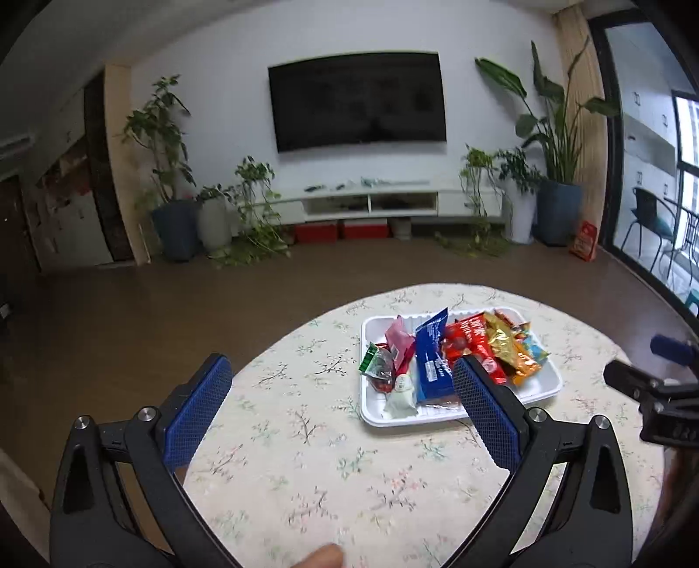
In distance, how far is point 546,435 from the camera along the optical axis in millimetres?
50

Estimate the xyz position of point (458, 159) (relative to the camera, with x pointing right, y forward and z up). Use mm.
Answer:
(967, 1923, 1001)

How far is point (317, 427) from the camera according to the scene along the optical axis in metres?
0.295

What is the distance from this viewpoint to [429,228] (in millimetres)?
2262

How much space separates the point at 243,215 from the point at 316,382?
2009mm

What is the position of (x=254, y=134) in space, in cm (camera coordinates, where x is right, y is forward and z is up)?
(-74.5, 198.6, 124.8)

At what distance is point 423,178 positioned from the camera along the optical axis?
2003mm

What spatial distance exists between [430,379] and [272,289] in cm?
150.3

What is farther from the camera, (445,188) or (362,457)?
(445,188)

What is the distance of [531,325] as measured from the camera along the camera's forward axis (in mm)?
399

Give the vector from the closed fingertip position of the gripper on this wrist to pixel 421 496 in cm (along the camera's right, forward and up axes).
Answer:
(8.0, 6.9, -18.1)

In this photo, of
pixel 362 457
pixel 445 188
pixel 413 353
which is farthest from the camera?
pixel 445 188

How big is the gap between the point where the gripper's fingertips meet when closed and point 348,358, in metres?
0.284

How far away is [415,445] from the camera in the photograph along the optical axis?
0.259m

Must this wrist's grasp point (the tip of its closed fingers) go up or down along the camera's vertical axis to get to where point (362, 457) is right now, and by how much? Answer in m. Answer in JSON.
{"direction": "down", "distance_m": 0.160}

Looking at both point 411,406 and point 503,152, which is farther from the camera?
point 503,152

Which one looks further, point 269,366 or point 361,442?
point 269,366

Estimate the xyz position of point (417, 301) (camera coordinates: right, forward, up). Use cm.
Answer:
(14.9, 51.6, -4.0)

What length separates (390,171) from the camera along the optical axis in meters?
2.015

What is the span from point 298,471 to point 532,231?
2823 mm

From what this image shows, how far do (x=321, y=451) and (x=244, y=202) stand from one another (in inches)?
84.58

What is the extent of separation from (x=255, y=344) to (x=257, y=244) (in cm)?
119.8

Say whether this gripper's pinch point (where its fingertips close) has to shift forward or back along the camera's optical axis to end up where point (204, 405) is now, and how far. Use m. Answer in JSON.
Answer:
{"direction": "back", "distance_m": 0.053}

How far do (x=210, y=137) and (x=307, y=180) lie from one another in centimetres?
104.0

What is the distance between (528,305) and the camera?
1.480 ft

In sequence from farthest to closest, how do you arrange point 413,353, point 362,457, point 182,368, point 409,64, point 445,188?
1. point 445,188
2. point 409,64
3. point 182,368
4. point 413,353
5. point 362,457

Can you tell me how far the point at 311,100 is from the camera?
1.749m
